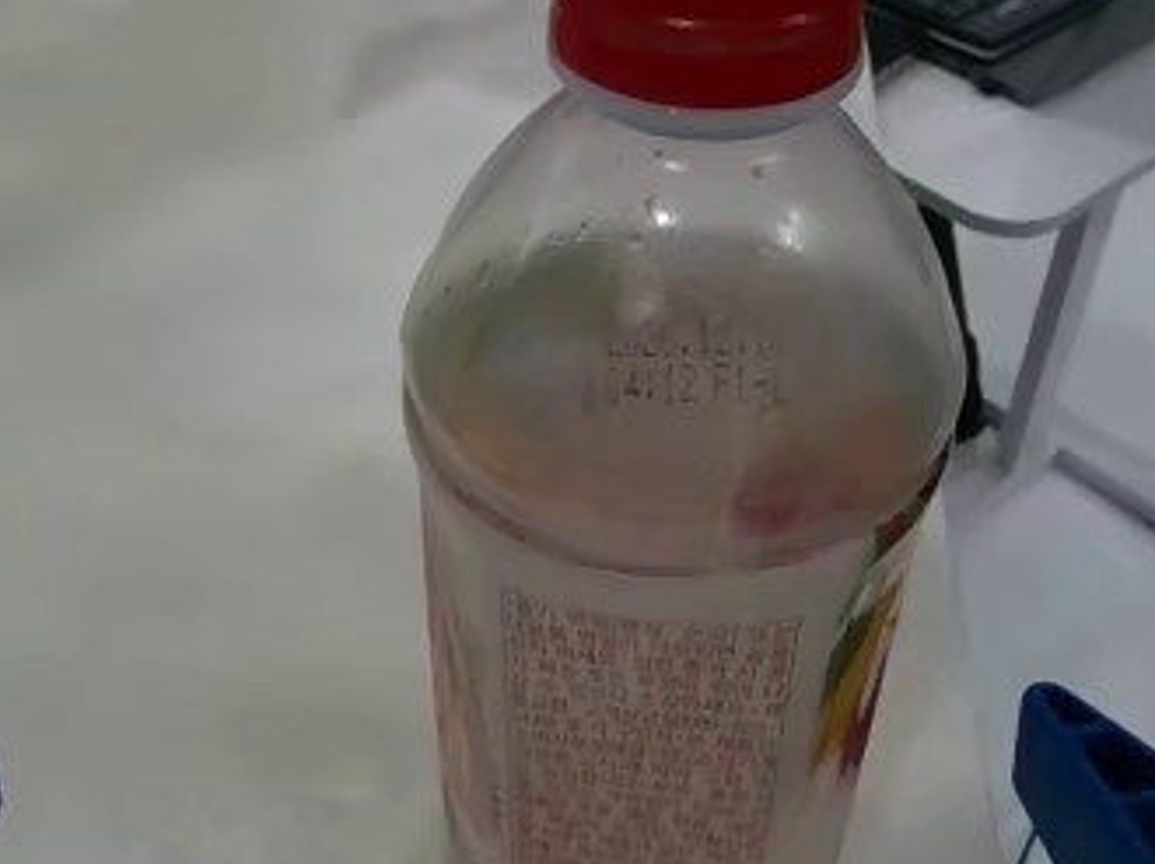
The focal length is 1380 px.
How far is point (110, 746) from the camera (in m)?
0.30
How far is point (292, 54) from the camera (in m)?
0.55
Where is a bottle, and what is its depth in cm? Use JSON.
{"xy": [680, 418], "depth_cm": 14.0}
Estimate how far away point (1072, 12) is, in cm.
89.4
